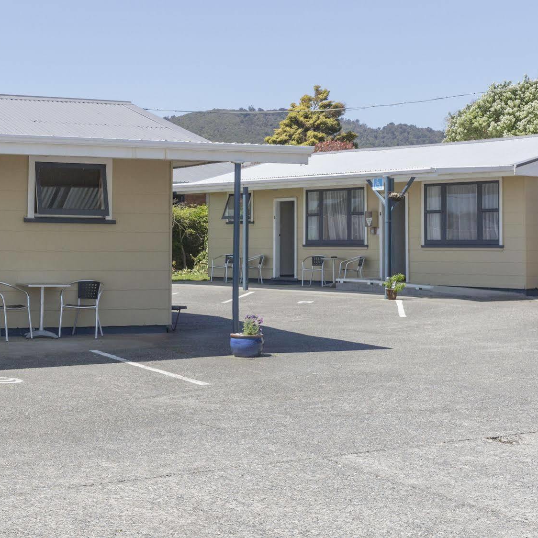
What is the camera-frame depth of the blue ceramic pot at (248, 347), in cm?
1079.7
